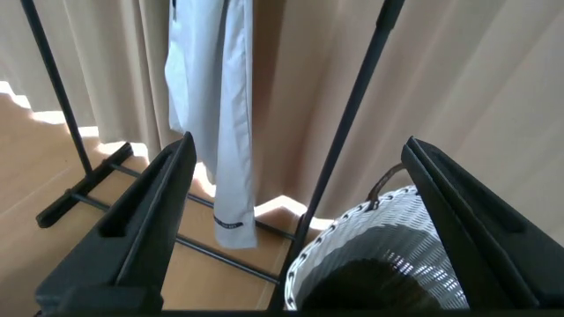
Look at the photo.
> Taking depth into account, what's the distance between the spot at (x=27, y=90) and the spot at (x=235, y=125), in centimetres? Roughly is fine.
120 cm
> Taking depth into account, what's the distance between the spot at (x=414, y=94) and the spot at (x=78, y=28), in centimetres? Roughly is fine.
94 cm
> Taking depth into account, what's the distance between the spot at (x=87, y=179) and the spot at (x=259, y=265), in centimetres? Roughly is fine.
64 cm
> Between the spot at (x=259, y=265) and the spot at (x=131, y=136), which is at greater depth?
the spot at (x=131, y=136)
